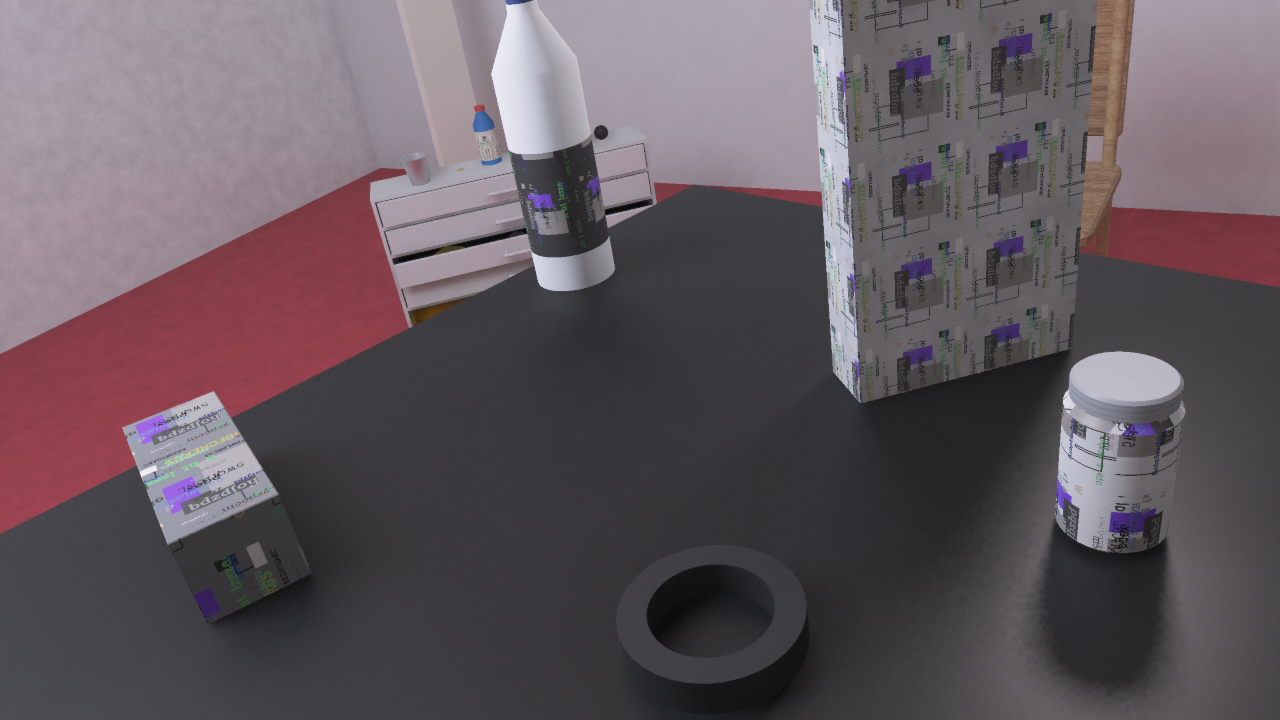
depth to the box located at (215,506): 0.65 metres
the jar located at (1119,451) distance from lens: 0.55 metres
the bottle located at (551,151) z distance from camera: 0.97 metres
